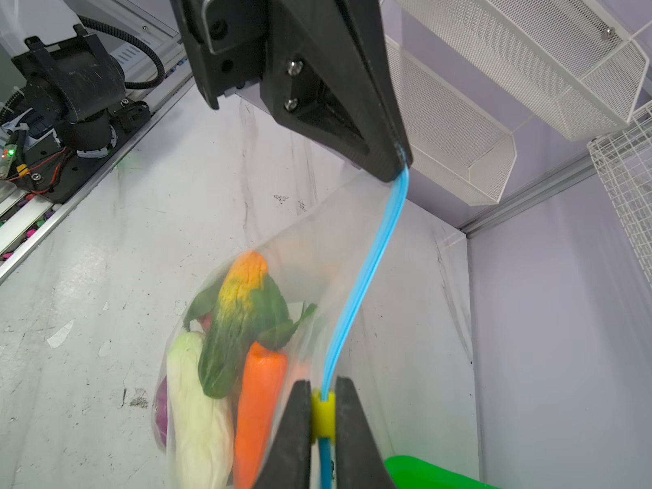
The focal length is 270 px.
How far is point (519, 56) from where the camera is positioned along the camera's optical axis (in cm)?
31.9

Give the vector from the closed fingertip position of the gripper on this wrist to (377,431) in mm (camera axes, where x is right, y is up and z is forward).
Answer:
(80, -212, 320)

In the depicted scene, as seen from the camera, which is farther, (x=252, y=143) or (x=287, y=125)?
(x=252, y=143)

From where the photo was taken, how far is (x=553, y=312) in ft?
1.626

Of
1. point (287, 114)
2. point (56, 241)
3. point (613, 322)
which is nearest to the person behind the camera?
point (287, 114)

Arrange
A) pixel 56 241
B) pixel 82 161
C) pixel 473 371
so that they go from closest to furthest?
pixel 56 241 → pixel 82 161 → pixel 473 371

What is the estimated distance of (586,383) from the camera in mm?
418

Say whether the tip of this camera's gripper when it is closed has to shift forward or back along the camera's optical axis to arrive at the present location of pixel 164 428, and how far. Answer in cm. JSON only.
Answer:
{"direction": "forward", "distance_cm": 21.5}

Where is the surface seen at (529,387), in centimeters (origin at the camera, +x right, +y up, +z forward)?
(34.5, -22.7, 48.1)

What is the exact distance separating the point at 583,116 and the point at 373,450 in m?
0.467

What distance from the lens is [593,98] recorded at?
0.321 m

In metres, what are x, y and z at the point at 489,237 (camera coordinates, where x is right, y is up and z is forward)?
(0.407, 0.018, 0.694)

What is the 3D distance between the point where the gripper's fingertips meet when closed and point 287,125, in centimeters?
12.3

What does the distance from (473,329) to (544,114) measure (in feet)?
1.385

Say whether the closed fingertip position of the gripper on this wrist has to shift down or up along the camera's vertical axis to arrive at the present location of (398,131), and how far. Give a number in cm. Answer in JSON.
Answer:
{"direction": "up", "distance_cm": 9.3}

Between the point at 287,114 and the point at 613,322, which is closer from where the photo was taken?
the point at 287,114

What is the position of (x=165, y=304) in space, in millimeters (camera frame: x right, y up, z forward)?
(-212, -74, 358)

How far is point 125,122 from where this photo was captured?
41.2cm

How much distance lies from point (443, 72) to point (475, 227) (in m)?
0.394

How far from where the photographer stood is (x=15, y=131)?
352 millimetres

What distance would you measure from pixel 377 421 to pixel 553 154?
57.9 cm

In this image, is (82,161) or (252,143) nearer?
(82,161)

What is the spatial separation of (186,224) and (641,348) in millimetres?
659

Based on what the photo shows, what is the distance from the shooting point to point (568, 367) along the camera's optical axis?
0.445 meters

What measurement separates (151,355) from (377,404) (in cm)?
32.6

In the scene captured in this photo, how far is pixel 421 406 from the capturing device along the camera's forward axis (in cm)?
46.5

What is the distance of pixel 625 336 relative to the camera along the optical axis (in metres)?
0.403
